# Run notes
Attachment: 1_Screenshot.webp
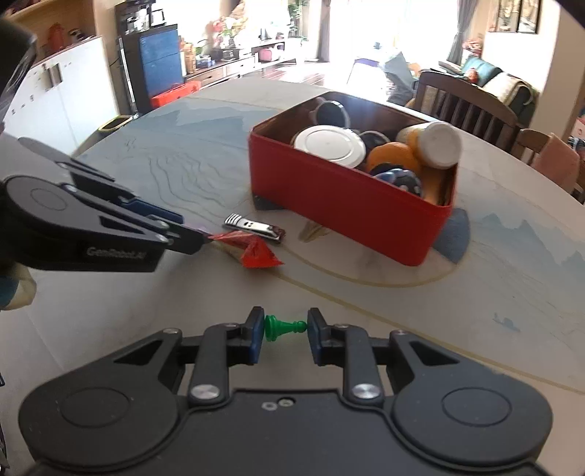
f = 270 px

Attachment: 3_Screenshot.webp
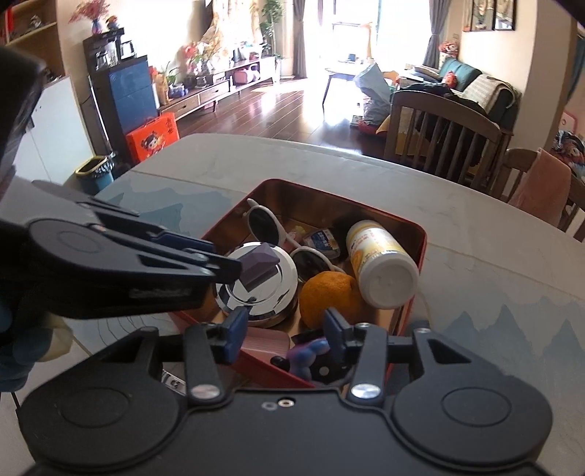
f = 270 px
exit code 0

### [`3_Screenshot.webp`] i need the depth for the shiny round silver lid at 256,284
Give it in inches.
Roughly 8.8 in.

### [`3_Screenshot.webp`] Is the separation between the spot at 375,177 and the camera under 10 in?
No.

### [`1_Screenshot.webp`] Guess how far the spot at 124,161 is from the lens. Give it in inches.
Maybe 12.1 in.

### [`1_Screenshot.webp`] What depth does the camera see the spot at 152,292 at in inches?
Somewhere near 7.3 in.

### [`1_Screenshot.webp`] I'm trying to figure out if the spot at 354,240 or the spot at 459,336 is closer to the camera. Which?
The spot at 459,336, it seems.

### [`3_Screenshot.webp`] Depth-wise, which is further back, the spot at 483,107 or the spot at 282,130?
Looks like the spot at 282,130.

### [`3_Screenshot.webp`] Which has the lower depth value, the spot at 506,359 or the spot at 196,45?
The spot at 506,359 is in front.

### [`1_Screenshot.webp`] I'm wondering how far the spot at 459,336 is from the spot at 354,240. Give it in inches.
It comes to 4.6 in.

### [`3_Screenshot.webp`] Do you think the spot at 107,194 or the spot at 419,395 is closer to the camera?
The spot at 419,395, by the look of it.

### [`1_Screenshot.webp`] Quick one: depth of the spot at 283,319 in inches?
I'd say 7.0 in.

